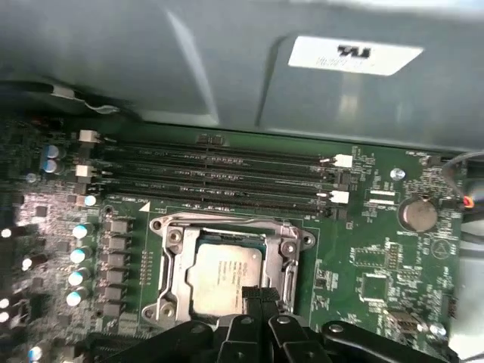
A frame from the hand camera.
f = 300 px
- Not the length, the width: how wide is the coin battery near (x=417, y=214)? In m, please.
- 0.022 meters
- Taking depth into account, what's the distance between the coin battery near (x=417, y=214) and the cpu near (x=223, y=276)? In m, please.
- 0.126 meters
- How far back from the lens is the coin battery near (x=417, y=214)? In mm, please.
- 184 millimeters
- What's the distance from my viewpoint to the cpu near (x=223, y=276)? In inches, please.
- 7.2 inches
